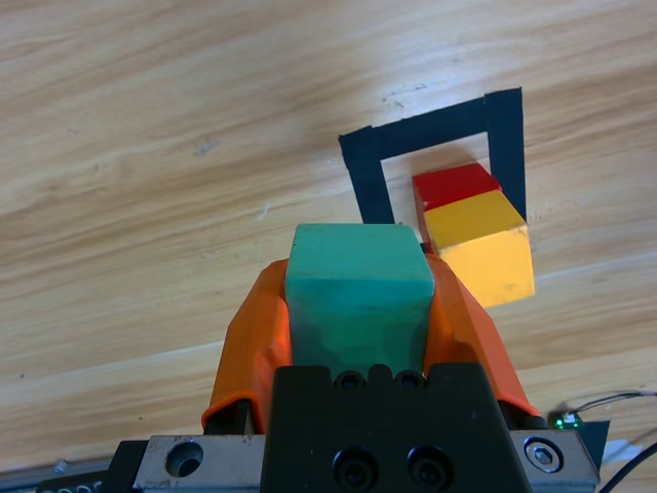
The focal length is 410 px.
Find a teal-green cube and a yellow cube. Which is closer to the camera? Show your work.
Teal-green cube: pixel (359, 279), depth ≈ 11.1 cm
Yellow cube: pixel (477, 233), depth ≈ 17.8 cm
Depths: 11.1 < 17.8
Closer to the camera: teal-green cube
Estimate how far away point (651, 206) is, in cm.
25.1
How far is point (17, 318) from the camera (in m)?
0.31
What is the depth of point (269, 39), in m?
0.21
